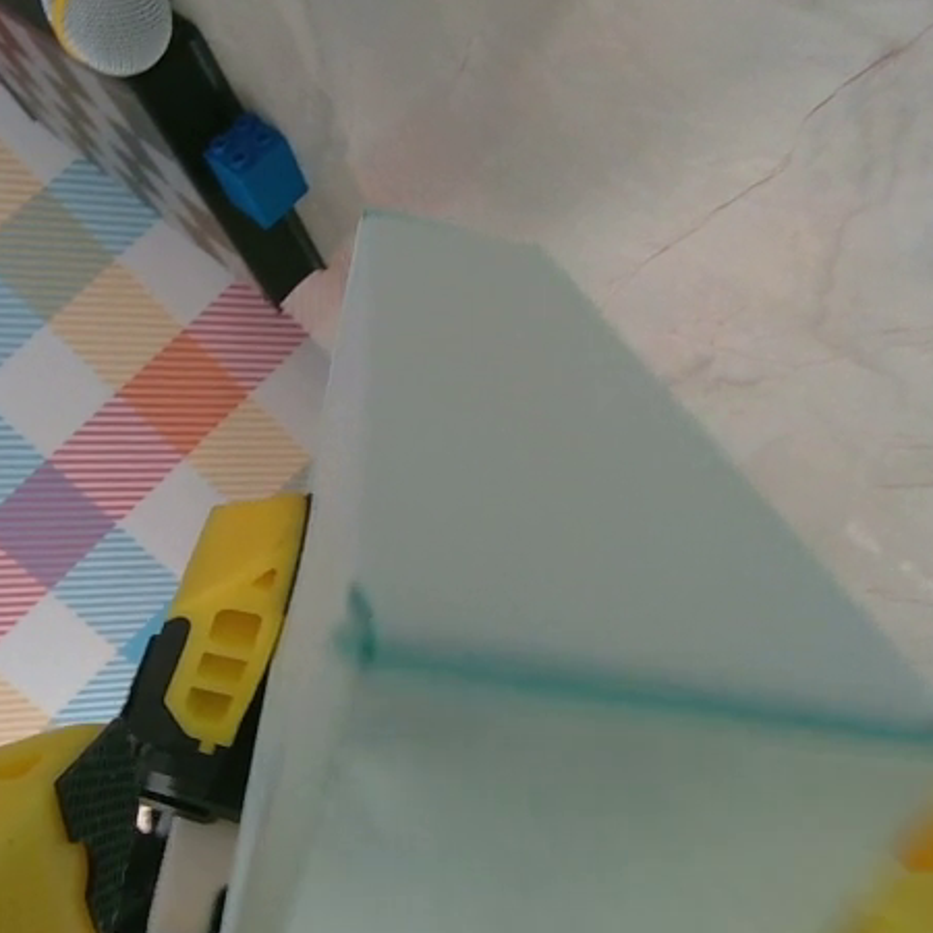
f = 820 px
Where does the small blue brick at pixel (x=256, y=166) sit laterally compared with the fingertips in centimetres?
=> My estimate is 6.7 cm left.
Question for the scene: gripper goes 65 cm ahead in its facing direction — is the small blue brick at pixel (x=256, y=166) still beyond it? Write 1 for yes and 0 for no.
=> 0
wrist cam: the small blue brick at pixel (x=256, y=166) above or below the jaws' center line, how far
Report lengths in centimetres.
=> Estimate: 2.3 cm up.
